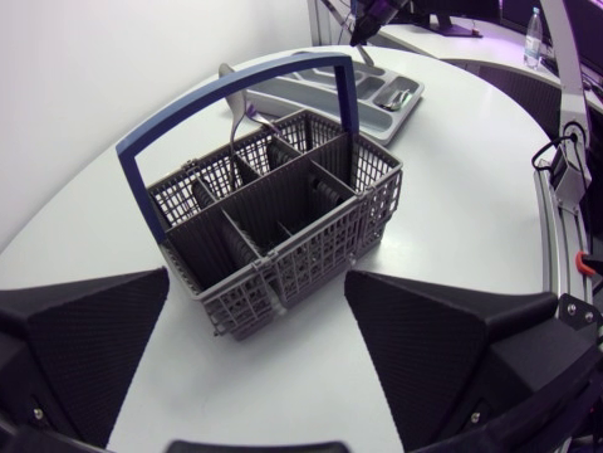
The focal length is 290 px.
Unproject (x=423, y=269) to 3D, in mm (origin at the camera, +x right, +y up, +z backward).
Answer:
(146, -52, -314)

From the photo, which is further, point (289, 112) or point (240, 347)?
point (289, 112)

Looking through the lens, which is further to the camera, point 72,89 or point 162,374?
point 72,89

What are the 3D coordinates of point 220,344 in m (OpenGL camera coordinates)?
(-0.081, -0.125, -0.273)

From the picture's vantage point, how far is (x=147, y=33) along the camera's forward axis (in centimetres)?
51.9

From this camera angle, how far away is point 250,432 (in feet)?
0.703

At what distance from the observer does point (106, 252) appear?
354 mm

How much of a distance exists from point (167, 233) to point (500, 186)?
0.479m

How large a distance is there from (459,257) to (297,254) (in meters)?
0.225

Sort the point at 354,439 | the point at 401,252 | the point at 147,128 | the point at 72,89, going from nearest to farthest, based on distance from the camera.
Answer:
1. the point at 147,128
2. the point at 354,439
3. the point at 401,252
4. the point at 72,89

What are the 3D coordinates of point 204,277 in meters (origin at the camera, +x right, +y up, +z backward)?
(-0.096, -0.052, -0.270)

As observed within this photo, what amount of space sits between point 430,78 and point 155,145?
719 mm

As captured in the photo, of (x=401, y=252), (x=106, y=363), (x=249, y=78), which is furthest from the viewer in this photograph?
(x=401, y=252)

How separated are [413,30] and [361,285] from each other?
1.399 metres

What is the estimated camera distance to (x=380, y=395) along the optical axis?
23.2cm

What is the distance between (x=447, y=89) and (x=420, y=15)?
899 mm

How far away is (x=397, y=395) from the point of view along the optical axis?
7.6cm

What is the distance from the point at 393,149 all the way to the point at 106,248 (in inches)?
19.45

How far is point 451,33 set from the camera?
0.994m

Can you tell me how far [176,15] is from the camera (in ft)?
1.857

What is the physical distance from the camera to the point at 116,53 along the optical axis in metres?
0.471

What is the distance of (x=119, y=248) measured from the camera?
0.359m

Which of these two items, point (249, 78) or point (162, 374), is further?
point (162, 374)
